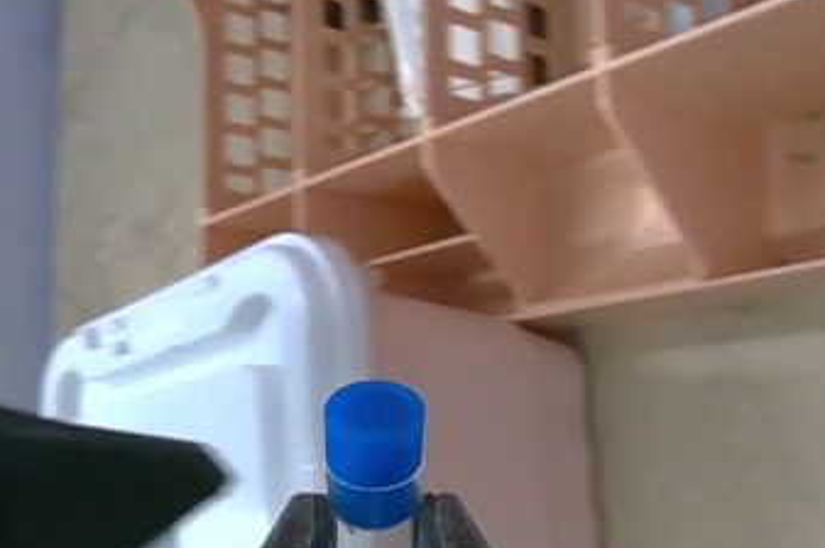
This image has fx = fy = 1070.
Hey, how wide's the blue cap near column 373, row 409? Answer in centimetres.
Approx. 1.2 cm.
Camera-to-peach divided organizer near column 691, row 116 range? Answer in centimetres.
Approx. 34.0 cm.
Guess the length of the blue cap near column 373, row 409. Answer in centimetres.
Approx. 1.9 cm.
